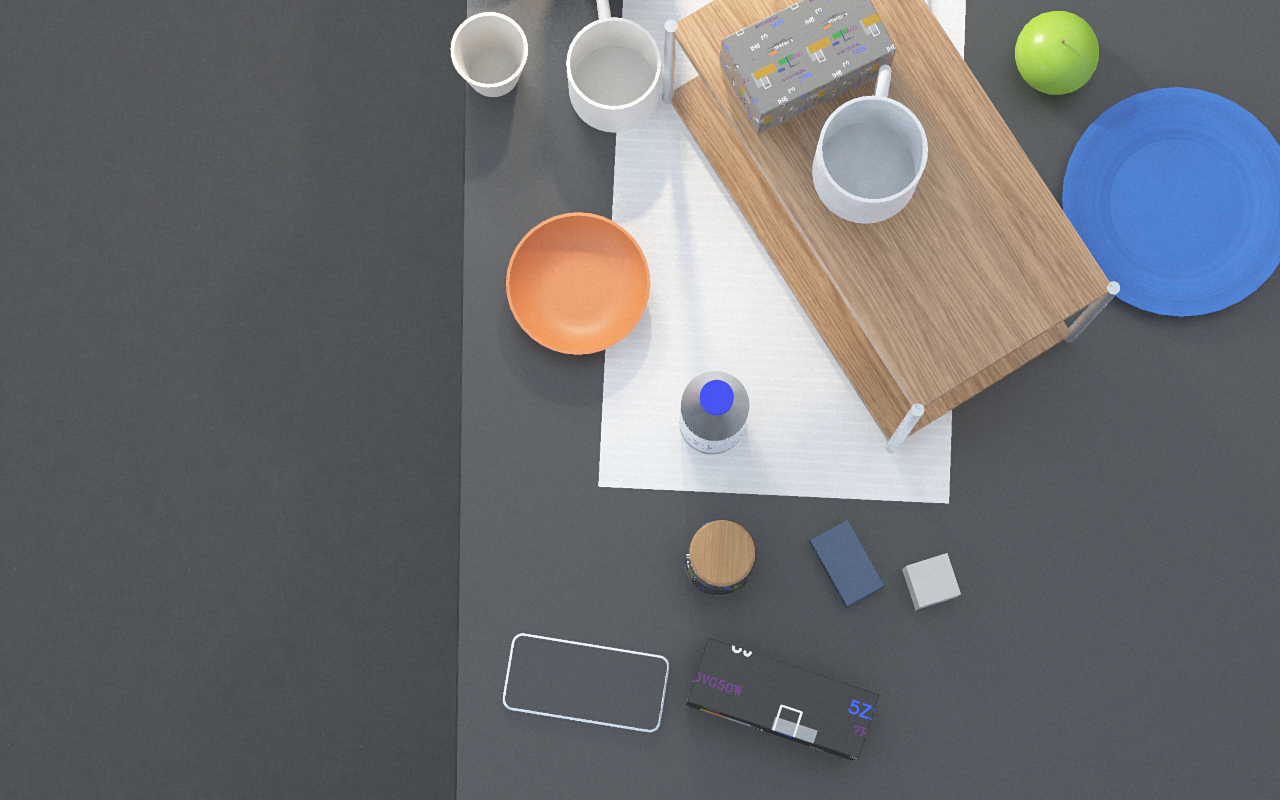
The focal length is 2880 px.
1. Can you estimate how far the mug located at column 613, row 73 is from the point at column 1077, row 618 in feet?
2.2 feet
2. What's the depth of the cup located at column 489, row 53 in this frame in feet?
9.0 feet
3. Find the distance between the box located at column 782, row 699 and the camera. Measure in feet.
8.4 feet
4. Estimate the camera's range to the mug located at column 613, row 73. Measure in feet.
8.9 feet
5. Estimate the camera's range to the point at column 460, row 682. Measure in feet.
8.7 feet
